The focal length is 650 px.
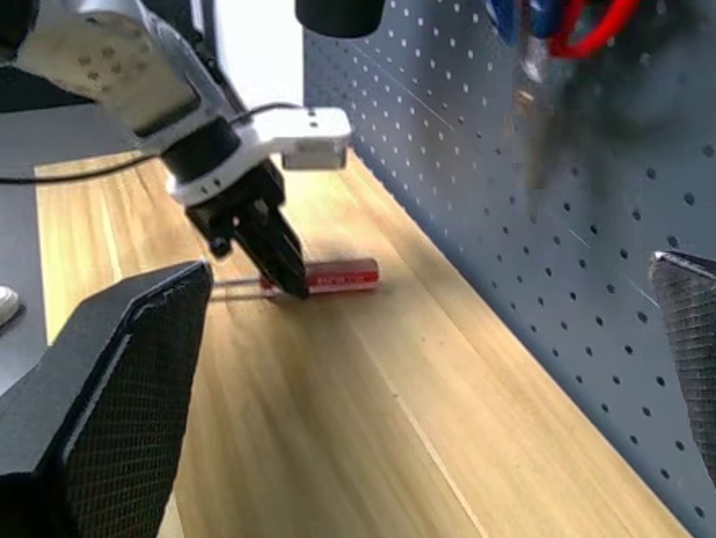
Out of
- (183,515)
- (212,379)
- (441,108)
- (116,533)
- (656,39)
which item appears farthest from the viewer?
(441,108)

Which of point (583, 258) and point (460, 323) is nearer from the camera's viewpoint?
point (583, 258)

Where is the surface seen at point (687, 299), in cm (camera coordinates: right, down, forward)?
(4.9, 0.4, 9.3)

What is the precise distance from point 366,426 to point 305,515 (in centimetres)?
6.6

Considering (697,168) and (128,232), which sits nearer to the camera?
(697,168)

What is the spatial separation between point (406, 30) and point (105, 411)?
490 millimetres

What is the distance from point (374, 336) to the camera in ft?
1.459

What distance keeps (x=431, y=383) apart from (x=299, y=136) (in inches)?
6.96

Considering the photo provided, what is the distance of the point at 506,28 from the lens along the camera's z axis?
32.7cm

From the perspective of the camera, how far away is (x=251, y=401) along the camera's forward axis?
0.401 m

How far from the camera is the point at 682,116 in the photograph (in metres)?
0.279

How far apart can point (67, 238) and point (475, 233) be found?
0.328 meters

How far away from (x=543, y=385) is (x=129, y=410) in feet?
1.230

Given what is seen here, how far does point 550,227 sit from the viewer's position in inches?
15.71

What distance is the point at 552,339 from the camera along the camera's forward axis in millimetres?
429

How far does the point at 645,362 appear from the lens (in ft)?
1.172

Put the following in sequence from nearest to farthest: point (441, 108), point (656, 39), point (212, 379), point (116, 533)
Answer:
1. point (116, 533)
2. point (656, 39)
3. point (212, 379)
4. point (441, 108)

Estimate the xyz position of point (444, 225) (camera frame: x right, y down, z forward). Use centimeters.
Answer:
(7.3, -3.7, 53.3)

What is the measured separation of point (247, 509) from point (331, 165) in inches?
8.05

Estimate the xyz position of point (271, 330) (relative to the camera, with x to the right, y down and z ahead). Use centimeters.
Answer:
(-5.9, 4.2, 44.9)

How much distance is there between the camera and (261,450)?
373 mm

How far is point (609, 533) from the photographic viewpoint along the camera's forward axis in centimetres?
33.6

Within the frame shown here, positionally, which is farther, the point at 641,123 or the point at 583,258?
the point at 583,258
